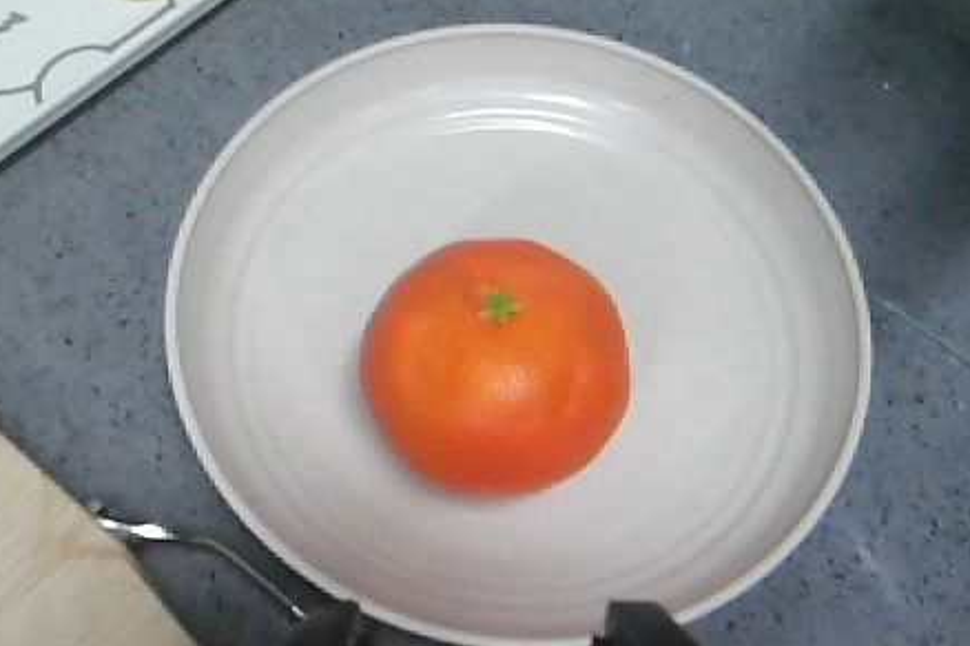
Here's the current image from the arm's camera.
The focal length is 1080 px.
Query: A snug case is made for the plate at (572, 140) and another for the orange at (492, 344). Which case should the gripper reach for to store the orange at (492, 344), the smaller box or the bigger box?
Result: the smaller box
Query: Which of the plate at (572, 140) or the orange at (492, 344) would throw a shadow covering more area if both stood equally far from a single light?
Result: the plate
